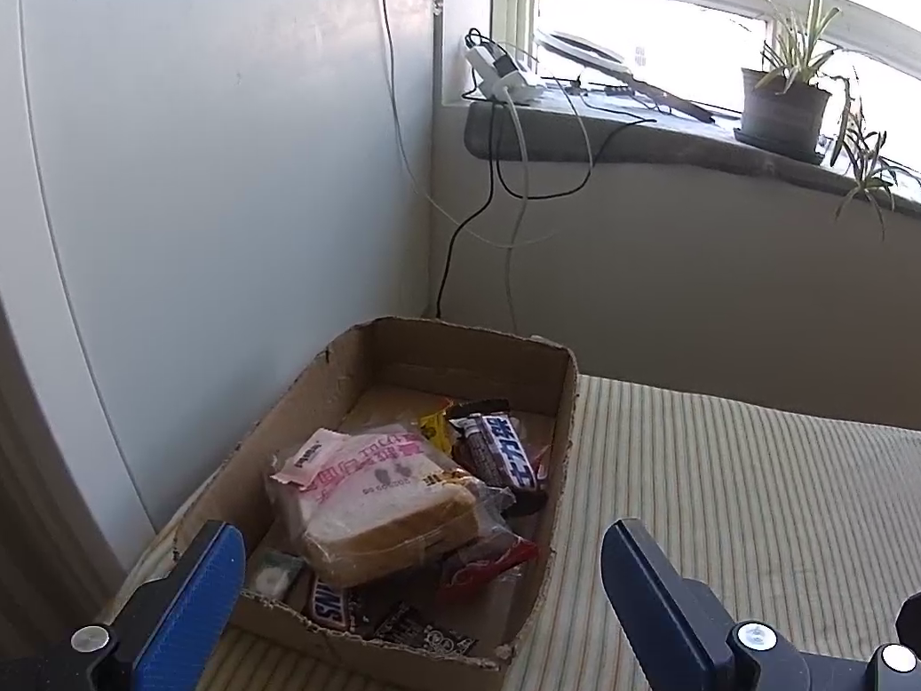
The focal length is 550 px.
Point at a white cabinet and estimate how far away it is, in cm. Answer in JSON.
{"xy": [212, 144], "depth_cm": 30.2}
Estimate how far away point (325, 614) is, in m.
0.246
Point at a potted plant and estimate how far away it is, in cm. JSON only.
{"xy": [783, 95], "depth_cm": 54.9}
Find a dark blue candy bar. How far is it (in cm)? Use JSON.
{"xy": [504, 455], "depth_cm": 30.9}
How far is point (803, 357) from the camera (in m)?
0.685
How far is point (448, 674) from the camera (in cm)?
19.8
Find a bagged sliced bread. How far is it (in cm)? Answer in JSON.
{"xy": [380, 510], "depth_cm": 24.4}
